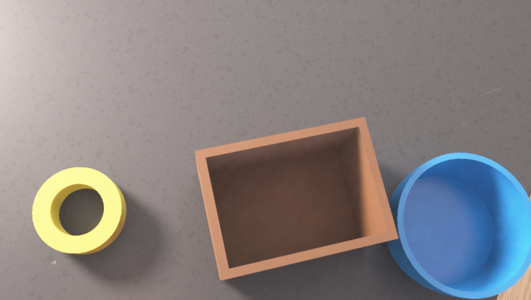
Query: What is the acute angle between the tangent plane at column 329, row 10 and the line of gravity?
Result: approx. 90°
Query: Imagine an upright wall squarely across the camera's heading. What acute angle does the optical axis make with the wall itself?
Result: approx. 14°
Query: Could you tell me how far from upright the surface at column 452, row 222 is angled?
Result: approx. 90°
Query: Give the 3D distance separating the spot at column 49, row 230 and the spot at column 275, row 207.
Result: approx. 5.5 inches
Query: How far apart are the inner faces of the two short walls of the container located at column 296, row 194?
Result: approx. 3.5 inches
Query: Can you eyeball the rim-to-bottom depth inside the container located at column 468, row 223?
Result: approx. 1.5 inches
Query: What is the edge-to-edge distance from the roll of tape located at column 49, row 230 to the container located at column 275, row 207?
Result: approx. 2.0 inches
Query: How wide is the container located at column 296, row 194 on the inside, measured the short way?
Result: approx. 2.4 inches
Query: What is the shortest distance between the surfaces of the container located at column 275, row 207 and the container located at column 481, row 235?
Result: approx. 0.4 inches
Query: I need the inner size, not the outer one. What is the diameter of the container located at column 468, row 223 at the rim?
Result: approx. 3.2 inches
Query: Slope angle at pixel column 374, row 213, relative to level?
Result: approx. 90°
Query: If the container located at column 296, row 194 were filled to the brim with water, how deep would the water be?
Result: approx. 2.4 inches
